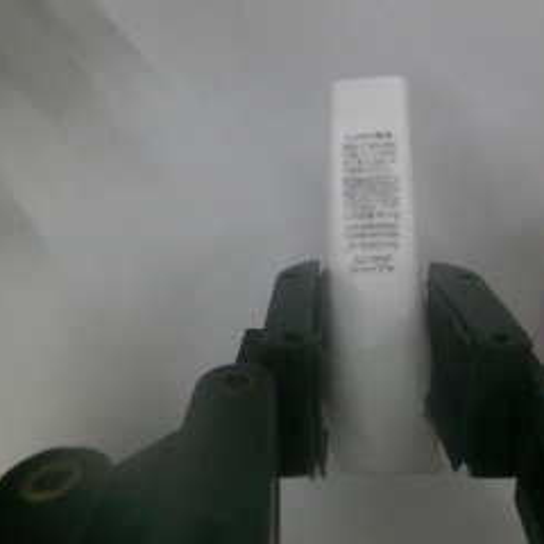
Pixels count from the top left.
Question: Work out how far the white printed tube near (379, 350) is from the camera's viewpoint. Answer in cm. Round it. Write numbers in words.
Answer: eight centimetres

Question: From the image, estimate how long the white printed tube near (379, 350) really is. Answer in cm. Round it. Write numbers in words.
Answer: seven centimetres

